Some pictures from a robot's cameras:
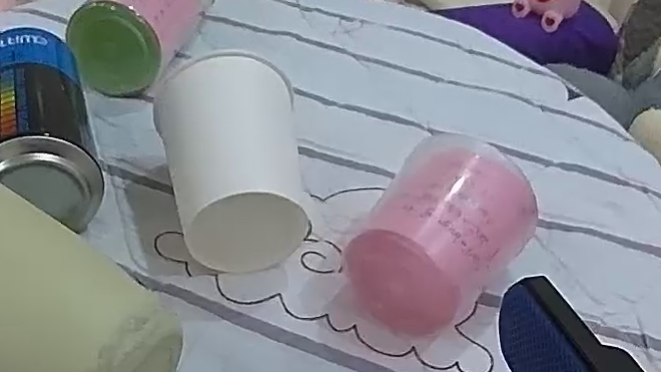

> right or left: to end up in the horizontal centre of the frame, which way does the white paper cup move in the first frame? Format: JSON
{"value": "right"}
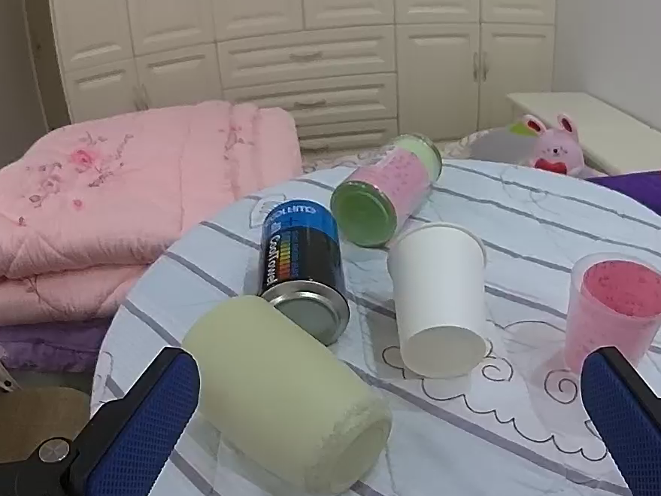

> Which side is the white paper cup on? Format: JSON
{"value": "right"}
